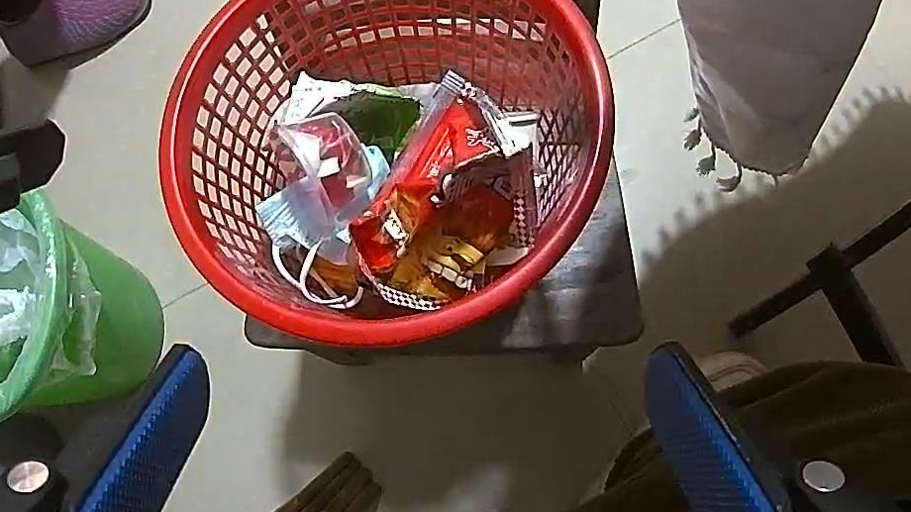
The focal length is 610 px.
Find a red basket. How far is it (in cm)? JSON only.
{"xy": [407, 5], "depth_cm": 33.0}
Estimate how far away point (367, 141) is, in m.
0.320
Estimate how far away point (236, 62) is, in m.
0.299
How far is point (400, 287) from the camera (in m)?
0.299
